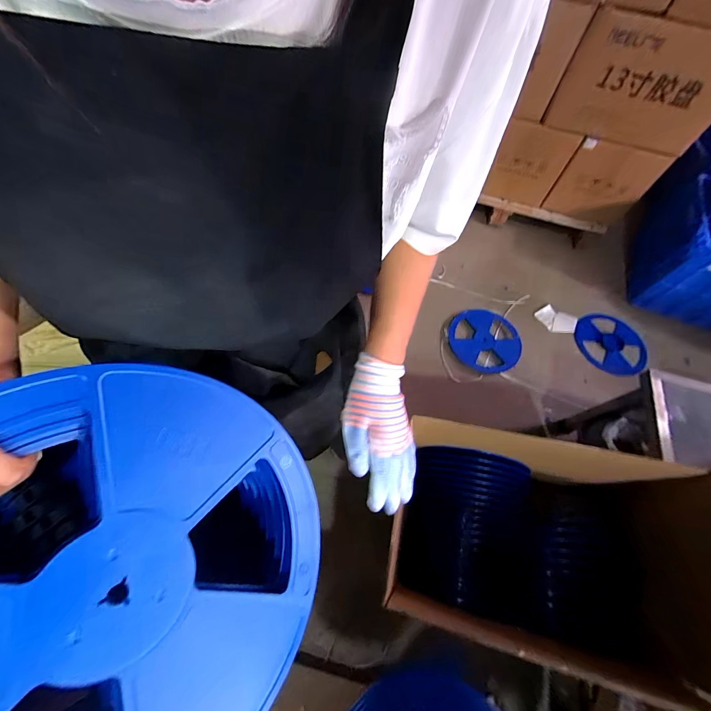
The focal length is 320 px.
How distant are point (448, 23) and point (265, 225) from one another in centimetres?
14.7

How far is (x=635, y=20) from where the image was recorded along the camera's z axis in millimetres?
1088

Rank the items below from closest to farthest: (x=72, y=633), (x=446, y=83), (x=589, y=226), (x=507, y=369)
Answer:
1. (x=446, y=83)
2. (x=72, y=633)
3. (x=507, y=369)
4. (x=589, y=226)

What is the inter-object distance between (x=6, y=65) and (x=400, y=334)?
317 mm

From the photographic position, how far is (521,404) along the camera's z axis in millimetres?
1278

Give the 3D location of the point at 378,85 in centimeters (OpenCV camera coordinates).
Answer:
(1.2, -13.8, 16.4)

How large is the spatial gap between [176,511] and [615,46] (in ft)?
6.067

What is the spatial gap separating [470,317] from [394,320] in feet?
3.952

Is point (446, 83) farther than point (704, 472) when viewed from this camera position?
No

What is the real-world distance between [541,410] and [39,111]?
4.657ft

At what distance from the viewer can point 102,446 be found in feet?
0.793

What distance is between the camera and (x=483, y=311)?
59.20 inches

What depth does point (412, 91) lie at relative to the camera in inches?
7.59

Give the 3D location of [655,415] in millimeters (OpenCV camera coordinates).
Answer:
(810, 163, 866)

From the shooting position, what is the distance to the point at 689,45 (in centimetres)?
98.2

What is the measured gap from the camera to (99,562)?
0.225 m

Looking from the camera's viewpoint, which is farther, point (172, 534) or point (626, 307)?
point (626, 307)

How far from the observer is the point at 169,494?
0.843 feet

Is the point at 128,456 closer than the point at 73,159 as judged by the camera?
No

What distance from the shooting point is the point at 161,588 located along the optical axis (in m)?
0.243

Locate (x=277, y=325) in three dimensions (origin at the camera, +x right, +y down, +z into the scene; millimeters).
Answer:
(-67, -25, 274)

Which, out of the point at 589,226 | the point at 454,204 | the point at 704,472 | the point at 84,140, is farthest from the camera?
the point at 589,226

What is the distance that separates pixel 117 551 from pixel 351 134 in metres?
0.319
